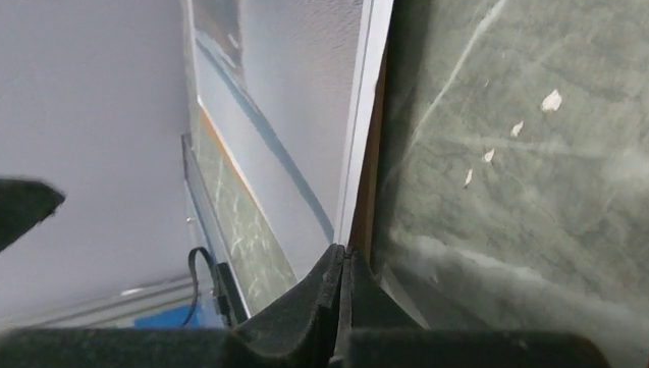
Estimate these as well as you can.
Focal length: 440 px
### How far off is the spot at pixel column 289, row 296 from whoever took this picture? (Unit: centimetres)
approximately 10 centimetres

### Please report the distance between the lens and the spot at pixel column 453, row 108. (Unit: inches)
approximately 4 inches

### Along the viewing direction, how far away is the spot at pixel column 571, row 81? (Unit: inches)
approximately 3 inches

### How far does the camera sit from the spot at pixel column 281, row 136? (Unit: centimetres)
approximately 22 centimetres

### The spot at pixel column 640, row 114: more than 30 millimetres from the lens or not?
yes

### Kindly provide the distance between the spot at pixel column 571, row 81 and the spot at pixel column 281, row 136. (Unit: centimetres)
approximately 16 centimetres

